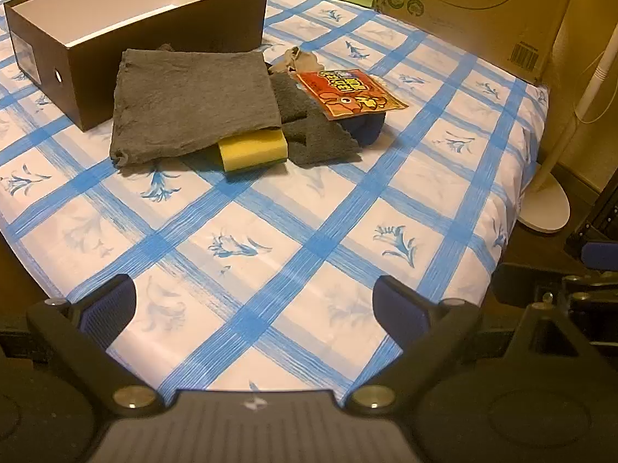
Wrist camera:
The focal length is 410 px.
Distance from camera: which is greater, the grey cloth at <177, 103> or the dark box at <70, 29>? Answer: the dark box
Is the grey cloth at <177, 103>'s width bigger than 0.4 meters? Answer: no
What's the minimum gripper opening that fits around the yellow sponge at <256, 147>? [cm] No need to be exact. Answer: 4 centimeters
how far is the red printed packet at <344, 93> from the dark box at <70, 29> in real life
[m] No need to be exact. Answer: 0.47 meters
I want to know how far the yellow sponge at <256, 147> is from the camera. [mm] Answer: 427 millimeters
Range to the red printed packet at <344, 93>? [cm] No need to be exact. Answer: 49 centimeters
